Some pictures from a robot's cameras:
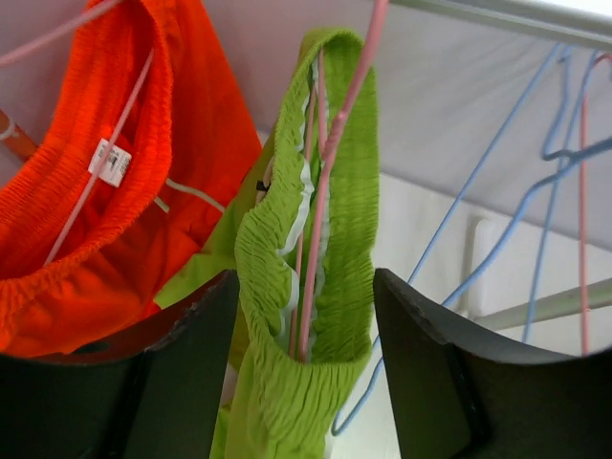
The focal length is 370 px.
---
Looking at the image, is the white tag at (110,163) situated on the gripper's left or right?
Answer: Left.
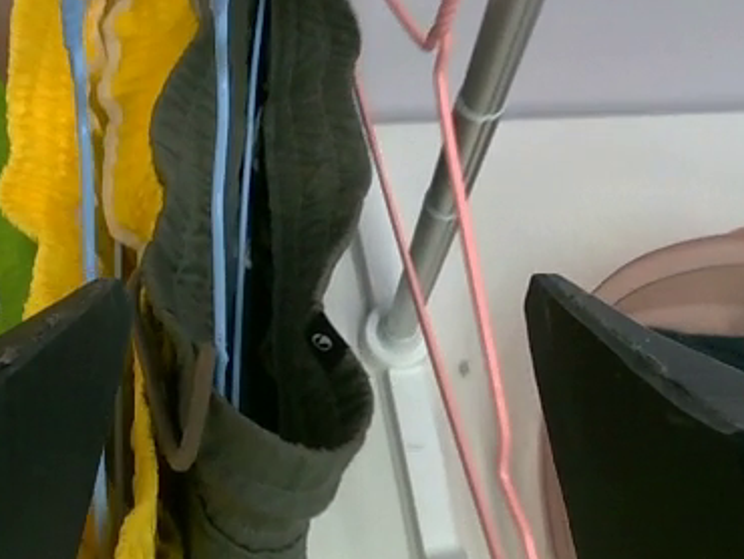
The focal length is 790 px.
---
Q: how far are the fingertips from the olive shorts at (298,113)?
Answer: 243 mm.
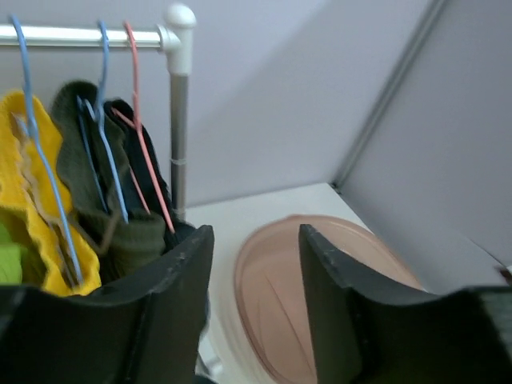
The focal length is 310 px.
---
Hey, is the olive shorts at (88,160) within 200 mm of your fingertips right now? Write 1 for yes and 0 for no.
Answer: 0
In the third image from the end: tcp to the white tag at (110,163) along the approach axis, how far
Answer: 159 mm.
